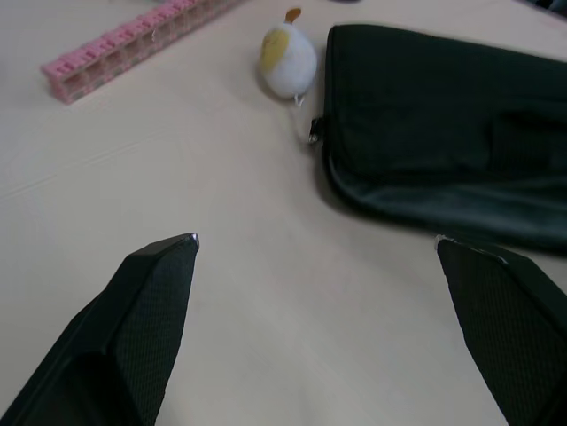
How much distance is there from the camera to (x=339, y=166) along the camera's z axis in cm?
27.4

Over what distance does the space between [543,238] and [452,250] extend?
0.221 meters

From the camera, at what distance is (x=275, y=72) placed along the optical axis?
0.355 metres

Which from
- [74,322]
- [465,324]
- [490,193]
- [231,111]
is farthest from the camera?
[231,111]

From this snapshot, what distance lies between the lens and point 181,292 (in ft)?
0.285

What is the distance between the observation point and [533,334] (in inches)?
2.48

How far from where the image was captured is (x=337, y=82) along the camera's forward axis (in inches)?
13.32

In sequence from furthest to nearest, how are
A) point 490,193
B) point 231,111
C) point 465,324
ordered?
point 231,111, point 490,193, point 465,324

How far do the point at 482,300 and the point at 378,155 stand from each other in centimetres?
20.6

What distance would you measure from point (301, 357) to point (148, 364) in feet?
0.489

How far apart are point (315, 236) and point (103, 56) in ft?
0.902

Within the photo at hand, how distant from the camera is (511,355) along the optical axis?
69mm

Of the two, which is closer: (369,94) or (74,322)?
(74,322)

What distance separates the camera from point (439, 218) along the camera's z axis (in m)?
0.260

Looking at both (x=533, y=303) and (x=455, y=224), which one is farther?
(x=455, y=224)

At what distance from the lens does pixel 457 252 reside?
0.092 m

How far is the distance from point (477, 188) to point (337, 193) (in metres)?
0.101

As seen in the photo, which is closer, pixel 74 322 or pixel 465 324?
pixel 74 322

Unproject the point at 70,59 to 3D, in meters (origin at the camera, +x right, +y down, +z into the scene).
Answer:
(-0.202, -0.144, 0.324)

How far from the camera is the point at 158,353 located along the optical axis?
0.071 m

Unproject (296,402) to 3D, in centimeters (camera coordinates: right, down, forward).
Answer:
(0.6, 10.1, 18.5)

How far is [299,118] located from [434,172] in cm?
14.9

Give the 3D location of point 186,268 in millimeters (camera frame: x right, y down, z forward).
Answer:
(-26, 15, 92)
